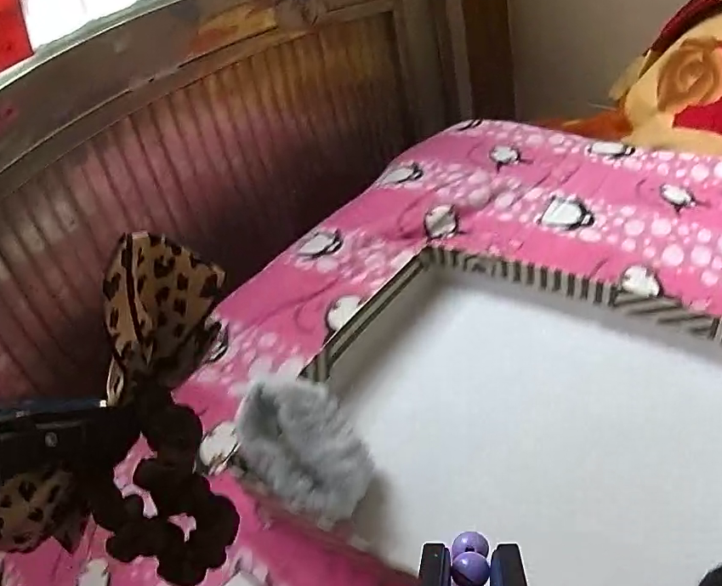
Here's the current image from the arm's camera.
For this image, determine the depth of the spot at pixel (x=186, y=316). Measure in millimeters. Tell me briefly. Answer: Roughly 195 millimetres from the viewpoint.
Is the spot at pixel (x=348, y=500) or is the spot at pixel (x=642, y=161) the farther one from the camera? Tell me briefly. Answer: Probably the spot at pixel (x=642, y=161).
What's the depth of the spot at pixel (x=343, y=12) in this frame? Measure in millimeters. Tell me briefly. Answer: About 618 millimetres from the camera.
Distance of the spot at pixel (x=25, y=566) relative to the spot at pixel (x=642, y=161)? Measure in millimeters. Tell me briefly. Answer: Somewhere around 662 millimetres.
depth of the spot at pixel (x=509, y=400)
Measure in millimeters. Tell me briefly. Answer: Roughly 306 millimetres from the viewpoint.
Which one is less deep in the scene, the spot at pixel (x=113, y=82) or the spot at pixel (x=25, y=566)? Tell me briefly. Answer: Going with the spot at pixel (x=25, y=566).
